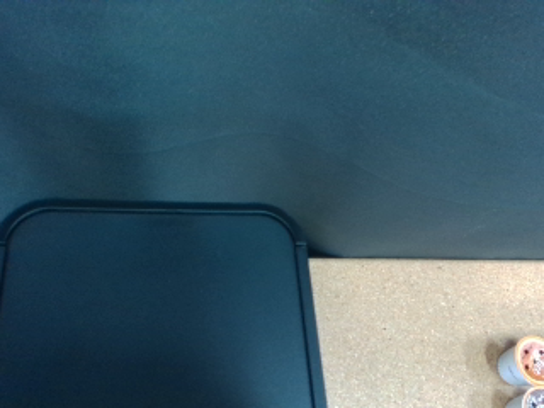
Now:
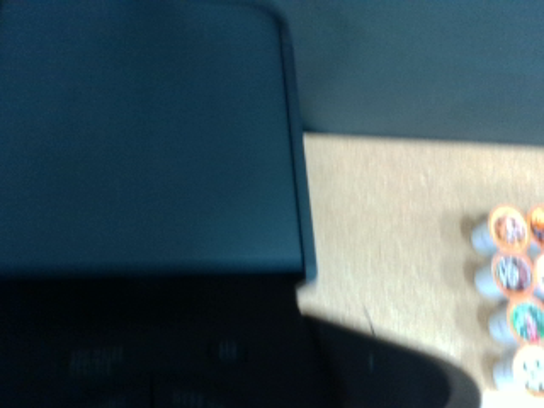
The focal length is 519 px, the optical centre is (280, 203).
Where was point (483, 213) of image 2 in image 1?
[509, 338]
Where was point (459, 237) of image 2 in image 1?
[486, 365]
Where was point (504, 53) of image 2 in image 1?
[519, 198]
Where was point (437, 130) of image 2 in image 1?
[454, 253]
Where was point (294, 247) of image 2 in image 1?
out of view
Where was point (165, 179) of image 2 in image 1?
out of view
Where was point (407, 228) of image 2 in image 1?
[430, 359]
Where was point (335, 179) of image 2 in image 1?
[352, 307]
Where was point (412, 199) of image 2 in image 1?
[433, 326]
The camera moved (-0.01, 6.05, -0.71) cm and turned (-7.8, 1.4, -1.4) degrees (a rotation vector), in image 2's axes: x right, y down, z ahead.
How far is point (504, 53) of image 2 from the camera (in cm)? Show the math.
Same point in image 1: (519, 198)
Lens distortion: small
Corrected for the turn = (519, 198) rotated by (7.8, -1.4, 1.4) degrees = (507, 133)
Disparity in y = 133 - 53 = 80 px
Pixels from centre = 133 - 203 = -70 px
Depth = (focal length * move down - pixels from centre * move ahead) / disparity = (519 * 6.05 - (-70) * (-0.71)) / 80 = (3139.95 - 49.7) / 80 = 3090.25 / 80 = 38.6 cm
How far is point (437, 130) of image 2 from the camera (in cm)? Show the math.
Same point in image 1: (454, 253)
Lens distortion: small
Corrected for the turn = (454, 253) rotated by (7.8, -1.4, 1.4) degrees = (439, 186)
Disparity in y = 186 - 130 = 56 px
Pixels from centre = 186 - 203 = -17 px
Depth = (focal length * move down - pixels from centre * move ahead) / disparity = (519 * 6.05 - (-17) * (-0.71)) / 56 = (3139.95 - 12.07) / 56 = 3127.88 / 56 = 55.9 cm
